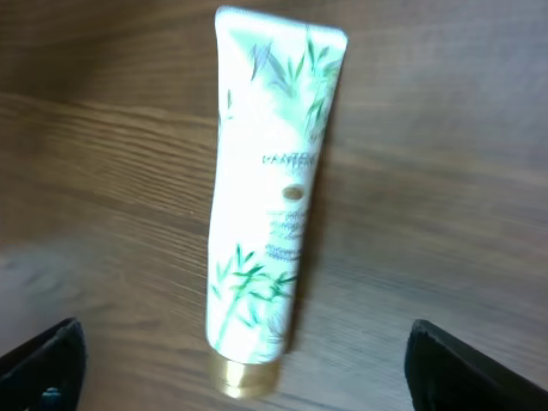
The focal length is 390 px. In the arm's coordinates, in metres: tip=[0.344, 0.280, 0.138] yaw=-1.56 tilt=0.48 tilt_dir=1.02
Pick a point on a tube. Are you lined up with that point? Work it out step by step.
Tube: at (279, 53)
Spot straight below the gripper: (346, 217)
Gap right in the picture ≈ -0.030 m
Gap up in the picture ≈ 0.087 m
Picture right, in the arm's axes = (cos(yaw), sin(yaw)) = (cos(-1.56), sin(-1.56)) = (0.011, -1.000)
Picture up, in the arm's axes = (-sin(yaw), cos(yaw)) = (1.000, 0.011)
Move = gap right * picture right + gap up * picture up = -0.030 * (0.011, -1.000) + 0.087 * (1.000, 0.011) = (0.087, 0.031) m
Target = tip + move = (0.344, 0.280) + (0.087, 0.031) = (0.431, 0.311) m
Distance to move = sqrt(0.087^2 + 0.031^2) = 0.092 m
Lined up (within 0.02 m)? 0.092 >= 0.02, so no
